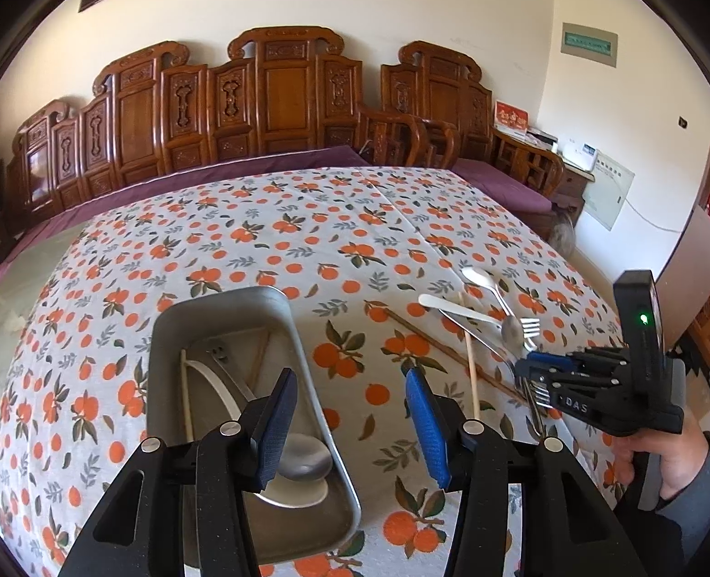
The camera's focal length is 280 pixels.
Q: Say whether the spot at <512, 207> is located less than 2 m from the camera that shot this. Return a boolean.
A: true
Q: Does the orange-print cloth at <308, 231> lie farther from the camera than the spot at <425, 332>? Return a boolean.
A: true
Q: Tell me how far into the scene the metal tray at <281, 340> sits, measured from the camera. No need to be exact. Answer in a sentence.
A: The camera sees the metal tray at <281, 340> at a depth of 26 cm.
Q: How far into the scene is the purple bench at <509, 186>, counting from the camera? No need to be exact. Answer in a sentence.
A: From the viewpoint of this photo, the purple bench at <509, 186> is 103 cm away.
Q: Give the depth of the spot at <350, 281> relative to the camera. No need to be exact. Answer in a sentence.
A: From the lens, the spot at <350, 281> is about 33 cm away.
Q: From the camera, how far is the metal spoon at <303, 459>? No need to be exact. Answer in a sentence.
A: The camera sees the metal spoon at <303, 459> at a depth of 15 cm.
